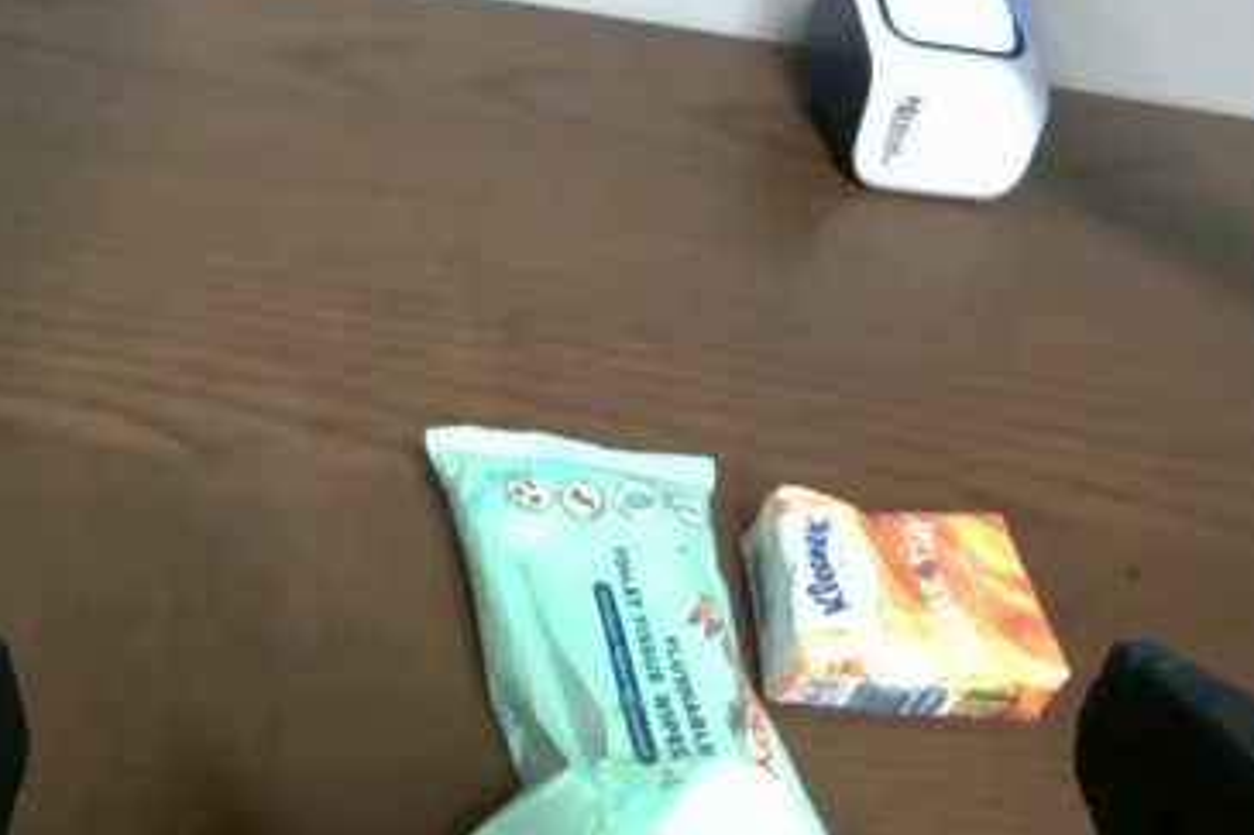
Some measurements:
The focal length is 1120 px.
- If columns are counted from the image's right edge, is the wipes packet at pixel <661, 805>'s column number minus the small orange-white packet at pixel <905, 630>'s positive or negative?
a) negative b) positive
- b) positive
- Which side of the small orange-white packet at pixel <905, 630>, left or right as the camera sees it, would you poke so that it slides closer to the wipes packet at pixel <661, 805>?
a) left b) right
- b) right
- With y pointing up, when moving the mouse from the wipes packet at pixel <661, 805> to the small orange-white packet at pixel <905, 630>, is the vertical offset negative or positive?
a) positive b) negative
- a) positive
